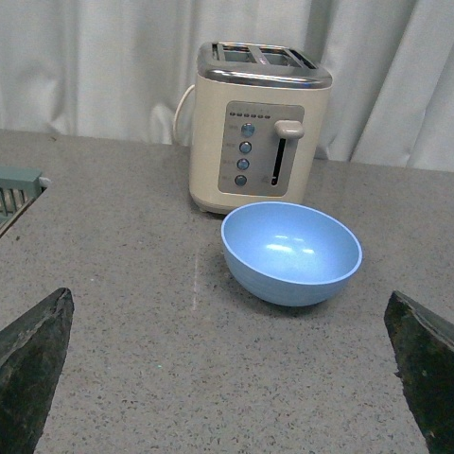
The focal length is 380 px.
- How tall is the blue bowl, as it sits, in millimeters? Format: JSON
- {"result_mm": 58}
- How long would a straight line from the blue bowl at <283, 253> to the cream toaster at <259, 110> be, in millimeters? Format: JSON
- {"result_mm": 159}
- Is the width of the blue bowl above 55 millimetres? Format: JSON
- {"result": true}
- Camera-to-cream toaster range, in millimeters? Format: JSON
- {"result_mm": 405}
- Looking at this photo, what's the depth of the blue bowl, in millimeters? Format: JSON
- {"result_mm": 423}
